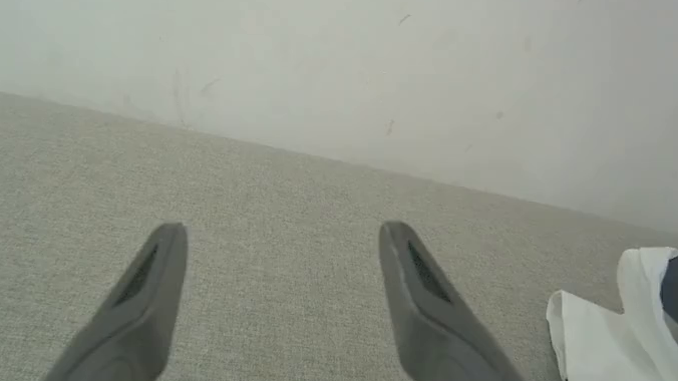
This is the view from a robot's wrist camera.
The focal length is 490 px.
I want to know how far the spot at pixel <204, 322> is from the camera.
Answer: 253 mm
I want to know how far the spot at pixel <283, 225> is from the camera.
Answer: 342 mm
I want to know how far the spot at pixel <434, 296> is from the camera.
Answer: 87 mm
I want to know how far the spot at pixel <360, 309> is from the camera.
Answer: 290 mm
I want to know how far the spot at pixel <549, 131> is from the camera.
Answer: 644 mm
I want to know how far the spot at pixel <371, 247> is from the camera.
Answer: 341 mm
